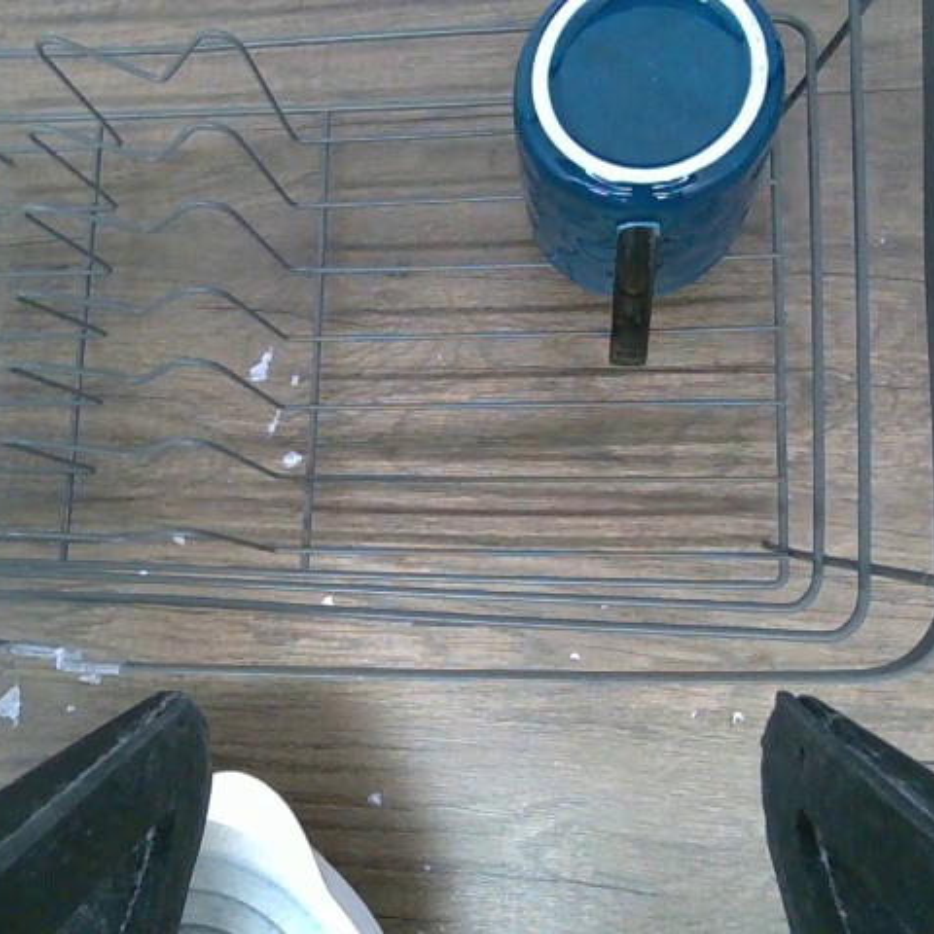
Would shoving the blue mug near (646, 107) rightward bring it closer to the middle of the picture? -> no
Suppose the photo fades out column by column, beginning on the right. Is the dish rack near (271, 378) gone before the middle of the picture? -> no
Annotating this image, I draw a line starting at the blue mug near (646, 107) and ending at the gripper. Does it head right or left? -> left
